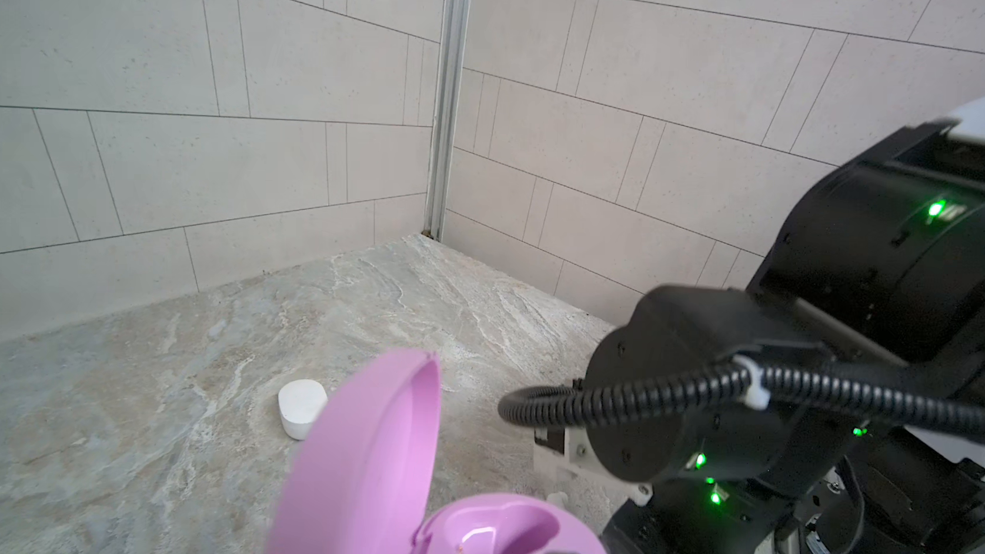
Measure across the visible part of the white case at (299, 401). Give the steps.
Real size ≈ 5.3 cm
Edges: (283, 428), (313, 380)
Size in pixels = √((313 − 283)² + (428 − 380)²) = 57 px
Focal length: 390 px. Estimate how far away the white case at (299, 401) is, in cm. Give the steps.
Distance from the camera = focal length × real size ÷ size in pixels = 390 × 5.3 ÷ 57 = 36.3 cm
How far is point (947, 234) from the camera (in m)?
0.131
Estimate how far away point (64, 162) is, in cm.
40.2
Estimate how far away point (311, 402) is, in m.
0.380
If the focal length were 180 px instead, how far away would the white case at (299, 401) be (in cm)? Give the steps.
Distance from the camera = focal length × real size ÷ size in pixels = 180 × 5.3 ÷ 57 = 16.7 cm
